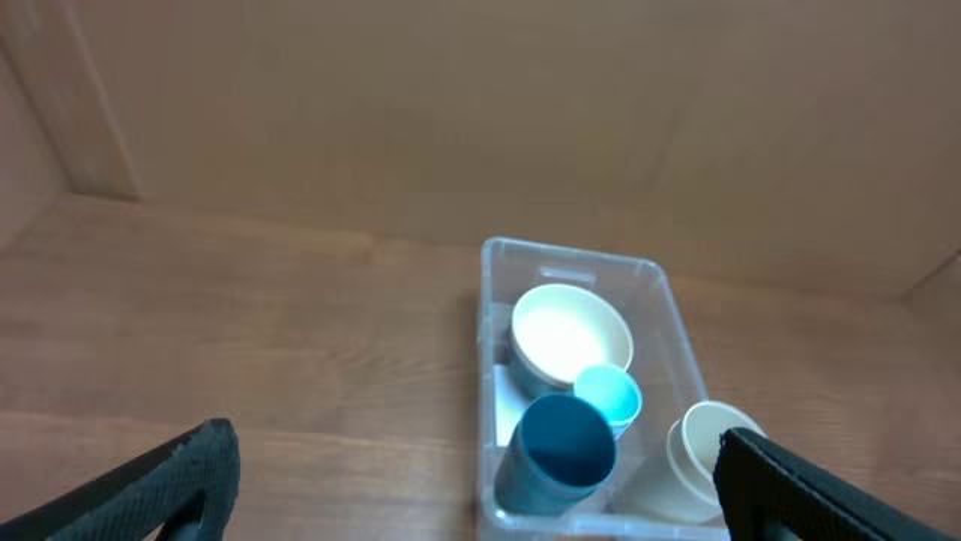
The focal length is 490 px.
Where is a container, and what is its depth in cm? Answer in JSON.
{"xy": [521, 265], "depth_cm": 72.2}
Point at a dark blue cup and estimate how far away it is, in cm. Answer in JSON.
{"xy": [559, 460], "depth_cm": 50.8}
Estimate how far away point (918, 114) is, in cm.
71.3
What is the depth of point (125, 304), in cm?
66.2
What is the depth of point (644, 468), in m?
0.527
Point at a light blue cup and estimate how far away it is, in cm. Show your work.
Pixel: (605, 388)
Edge pixels: (586, 369), (634, 419)
Size in the image = sqrt((634 - 586)^2 + (419 - 369)^2) = 69 px
Physical size ≈ 7.4 cm
Depth = focal length * physical size / size in the image = 490 * 7.4 / 69 = 52.6 cm
